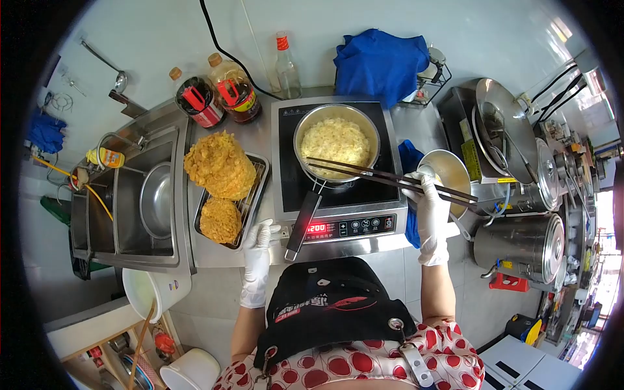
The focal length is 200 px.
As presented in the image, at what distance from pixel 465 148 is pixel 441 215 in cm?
55.0

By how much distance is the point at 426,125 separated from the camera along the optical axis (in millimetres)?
772

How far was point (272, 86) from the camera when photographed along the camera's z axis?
23.97 inches

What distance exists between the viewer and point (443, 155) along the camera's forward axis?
1.898 ft

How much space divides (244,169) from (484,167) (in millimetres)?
828

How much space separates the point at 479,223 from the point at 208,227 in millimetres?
1753

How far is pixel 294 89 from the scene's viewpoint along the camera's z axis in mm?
624

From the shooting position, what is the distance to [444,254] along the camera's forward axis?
12.64 inches

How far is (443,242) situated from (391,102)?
476 mm

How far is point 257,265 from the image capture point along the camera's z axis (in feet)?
1.154

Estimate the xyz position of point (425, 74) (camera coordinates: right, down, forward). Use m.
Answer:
(0.325, -0.421, 0.482)

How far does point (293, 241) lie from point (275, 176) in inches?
7.68

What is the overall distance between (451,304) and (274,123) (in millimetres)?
634

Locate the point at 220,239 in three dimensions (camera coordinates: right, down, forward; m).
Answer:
(-0.311, 0.104, 0.535)

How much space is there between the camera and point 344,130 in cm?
45.6

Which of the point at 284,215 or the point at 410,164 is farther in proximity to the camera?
the point at 410,164

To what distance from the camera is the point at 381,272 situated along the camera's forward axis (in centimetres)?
135.4

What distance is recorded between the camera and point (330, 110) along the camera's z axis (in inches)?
18.35

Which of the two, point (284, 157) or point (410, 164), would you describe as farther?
point (410, 164)

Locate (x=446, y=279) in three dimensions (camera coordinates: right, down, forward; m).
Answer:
(0.243, 0.148, 0.325)
